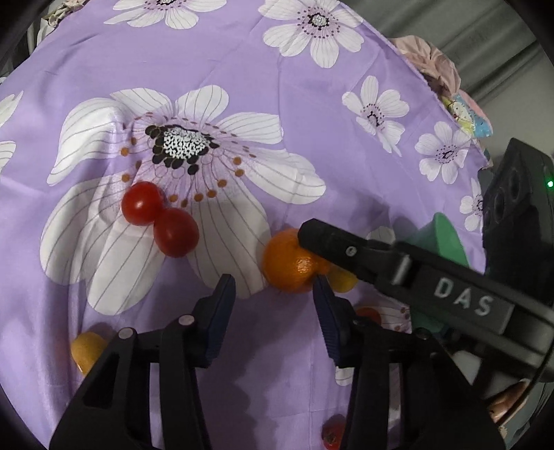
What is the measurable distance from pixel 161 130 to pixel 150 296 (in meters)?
0.10

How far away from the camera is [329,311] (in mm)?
83

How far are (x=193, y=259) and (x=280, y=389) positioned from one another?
107mm

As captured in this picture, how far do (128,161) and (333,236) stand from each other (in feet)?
0.43

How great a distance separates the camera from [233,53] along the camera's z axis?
0.859ft

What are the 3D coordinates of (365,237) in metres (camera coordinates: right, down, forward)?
(0.086, 0.012, 0.195)

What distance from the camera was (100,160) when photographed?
0.09 m

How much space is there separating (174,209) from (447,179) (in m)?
0.80

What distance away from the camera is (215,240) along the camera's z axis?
141 millimetres

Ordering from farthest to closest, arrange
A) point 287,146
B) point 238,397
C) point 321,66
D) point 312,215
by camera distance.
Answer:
point 321,66 → point 287,146 → point 312,215 → point 238,397

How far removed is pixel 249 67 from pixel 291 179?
0.783 ft

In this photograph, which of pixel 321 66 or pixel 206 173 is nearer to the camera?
pixel 206 173

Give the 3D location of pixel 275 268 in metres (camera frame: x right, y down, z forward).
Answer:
(-0.001, 0.026, 0.129)

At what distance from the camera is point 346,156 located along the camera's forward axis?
268 mm

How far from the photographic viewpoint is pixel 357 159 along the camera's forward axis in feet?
0.92

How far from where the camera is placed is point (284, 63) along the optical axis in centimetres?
33.2

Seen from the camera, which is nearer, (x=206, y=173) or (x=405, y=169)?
(x=206, y=173)

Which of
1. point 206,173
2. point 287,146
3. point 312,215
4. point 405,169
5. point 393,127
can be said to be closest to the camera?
point 206,173

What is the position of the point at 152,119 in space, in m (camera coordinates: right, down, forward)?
(-0.086, -0.073, 0.115)

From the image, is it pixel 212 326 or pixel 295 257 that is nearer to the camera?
pixel 212 326

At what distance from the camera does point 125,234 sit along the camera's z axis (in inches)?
4.20

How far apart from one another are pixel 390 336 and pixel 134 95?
255mm

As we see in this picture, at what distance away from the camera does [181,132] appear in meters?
0.13
